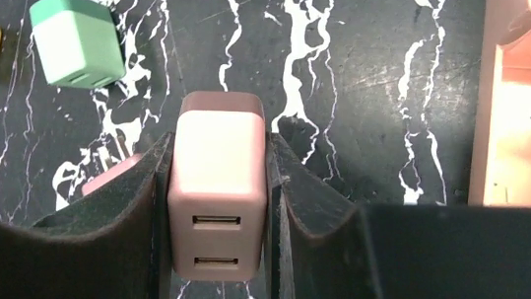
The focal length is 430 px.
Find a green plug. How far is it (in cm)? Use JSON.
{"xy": [74, 31], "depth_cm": 22.0}
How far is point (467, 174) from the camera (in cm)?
17.9
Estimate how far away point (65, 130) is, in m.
0.26
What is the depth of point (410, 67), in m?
0.19
